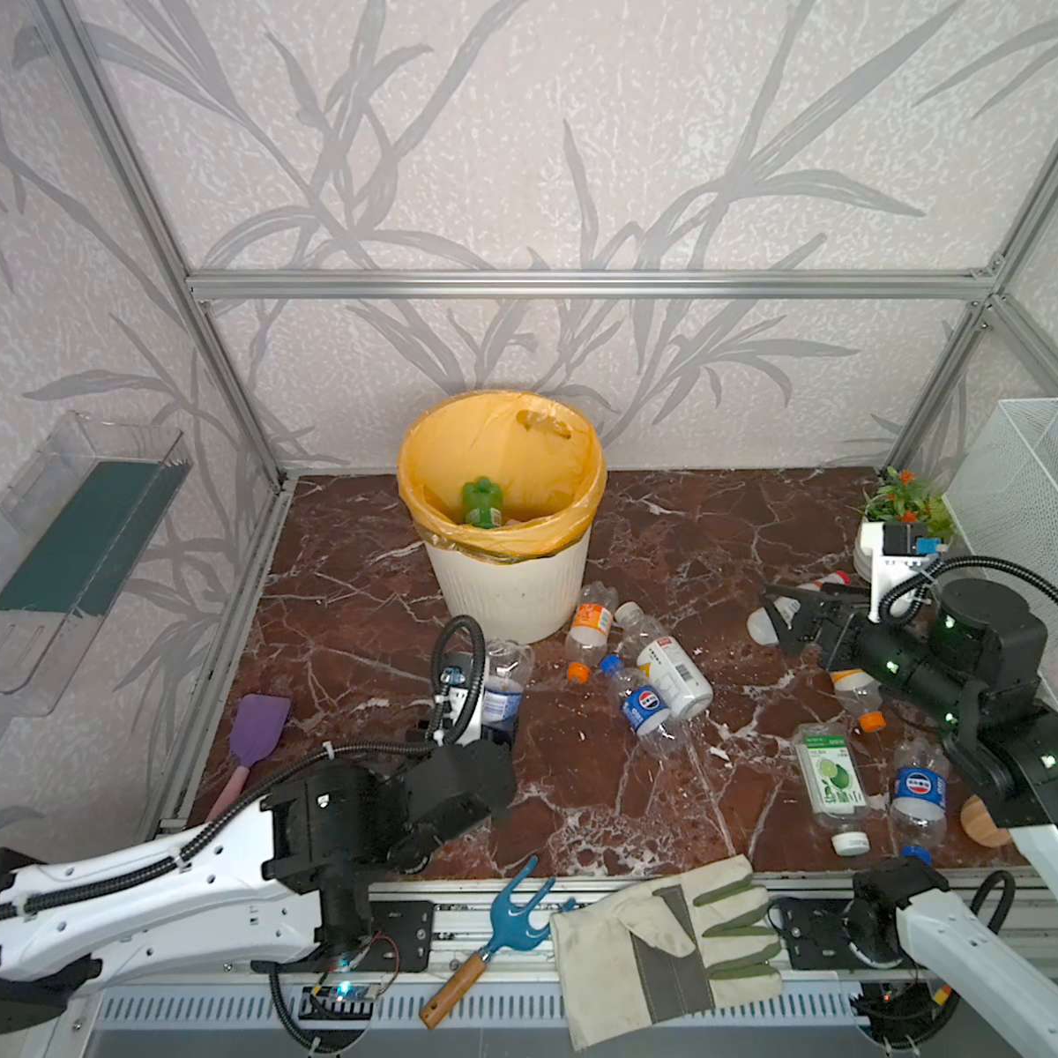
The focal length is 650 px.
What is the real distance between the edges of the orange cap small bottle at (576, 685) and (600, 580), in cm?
17.6
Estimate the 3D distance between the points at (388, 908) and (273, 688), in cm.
36.0
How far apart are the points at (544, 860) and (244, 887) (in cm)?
44.4
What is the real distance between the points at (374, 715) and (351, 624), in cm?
16.3
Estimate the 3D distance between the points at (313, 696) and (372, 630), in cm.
12.8
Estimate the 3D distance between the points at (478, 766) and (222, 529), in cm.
81.7
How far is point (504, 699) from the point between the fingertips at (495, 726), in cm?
6.3
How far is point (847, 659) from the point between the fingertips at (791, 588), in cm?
10.4
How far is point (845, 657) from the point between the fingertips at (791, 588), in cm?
10.5
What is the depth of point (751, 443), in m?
1.235
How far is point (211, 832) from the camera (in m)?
0.462
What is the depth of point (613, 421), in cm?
119.4
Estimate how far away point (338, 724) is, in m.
0.923
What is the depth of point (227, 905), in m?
0.467
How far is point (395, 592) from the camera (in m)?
1.058
